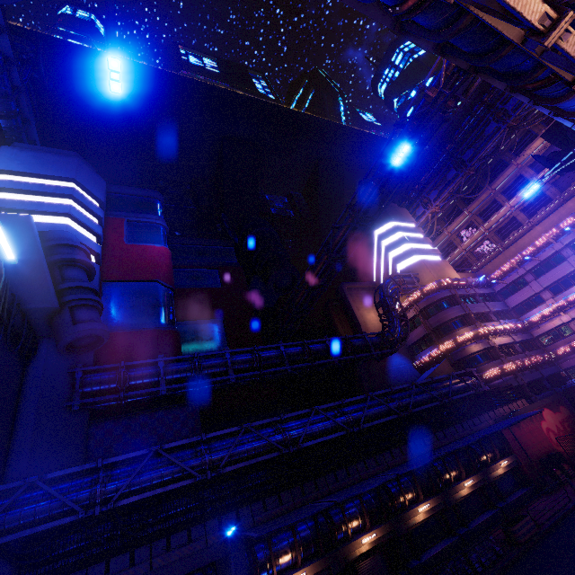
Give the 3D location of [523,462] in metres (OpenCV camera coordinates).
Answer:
(20.65, 15.30, 25.17)

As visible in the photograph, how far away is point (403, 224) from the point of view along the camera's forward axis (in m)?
49.2

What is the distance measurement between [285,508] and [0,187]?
109 ft

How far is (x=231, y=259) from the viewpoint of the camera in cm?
4478

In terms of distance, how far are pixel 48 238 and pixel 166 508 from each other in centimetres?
1821

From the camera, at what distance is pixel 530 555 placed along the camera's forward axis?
52.7 ft

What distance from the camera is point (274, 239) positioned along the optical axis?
55531 mm

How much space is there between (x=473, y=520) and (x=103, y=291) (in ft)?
114

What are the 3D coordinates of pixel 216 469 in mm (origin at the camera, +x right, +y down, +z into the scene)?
(-4181, 10649, 16828)

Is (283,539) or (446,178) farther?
(446,178)

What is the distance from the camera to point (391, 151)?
22.1 meters

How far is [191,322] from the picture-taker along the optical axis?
3556 centimetres

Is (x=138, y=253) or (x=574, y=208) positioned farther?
(x=574, y=208)

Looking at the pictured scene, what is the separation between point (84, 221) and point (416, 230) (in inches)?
1809

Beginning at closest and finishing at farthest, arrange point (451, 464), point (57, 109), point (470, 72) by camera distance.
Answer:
1. point (470, 72)
2. point (451, 464)
3. point (57, 109)

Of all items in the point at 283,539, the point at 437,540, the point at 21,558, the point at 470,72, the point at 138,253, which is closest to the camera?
the point at 470,72

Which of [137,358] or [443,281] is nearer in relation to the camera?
[137,358]

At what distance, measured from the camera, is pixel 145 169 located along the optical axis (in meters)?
63.7

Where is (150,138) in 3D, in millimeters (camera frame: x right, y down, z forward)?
(-28147, -30546, 59062)

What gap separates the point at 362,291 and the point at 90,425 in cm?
3822

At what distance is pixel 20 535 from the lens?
11.9 metres

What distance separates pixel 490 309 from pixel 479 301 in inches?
69.1

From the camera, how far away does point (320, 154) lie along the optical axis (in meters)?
74.1
